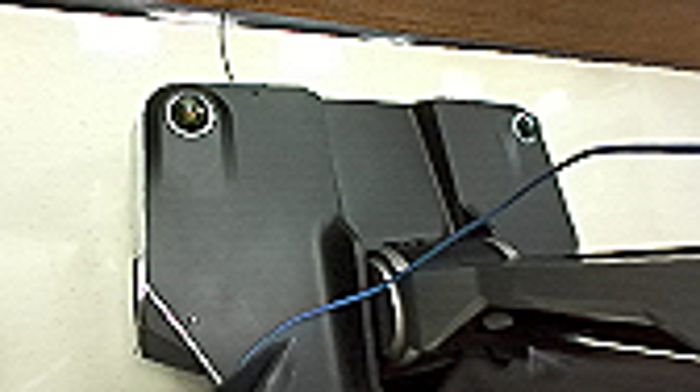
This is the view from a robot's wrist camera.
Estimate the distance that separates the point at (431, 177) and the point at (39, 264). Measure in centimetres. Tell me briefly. Estimated: 65.0 centimeters.
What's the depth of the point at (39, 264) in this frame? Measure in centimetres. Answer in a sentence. The depth is 61.4 centimeters.
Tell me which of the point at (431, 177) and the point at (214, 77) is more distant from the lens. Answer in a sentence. The more distant is the point at (214, 77).
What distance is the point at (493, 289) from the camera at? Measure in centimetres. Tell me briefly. Roughly 30.0 centimeters from the viewpoint.
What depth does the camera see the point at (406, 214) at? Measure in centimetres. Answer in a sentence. It's roughly 56.0 centimeters from the lens.
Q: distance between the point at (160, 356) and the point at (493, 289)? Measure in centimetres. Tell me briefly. Best guess: 35.1 centimeters.
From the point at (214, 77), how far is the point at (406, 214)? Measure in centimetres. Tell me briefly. Estimated: 49.1 centimeters.
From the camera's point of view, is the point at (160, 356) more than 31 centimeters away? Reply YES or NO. YES
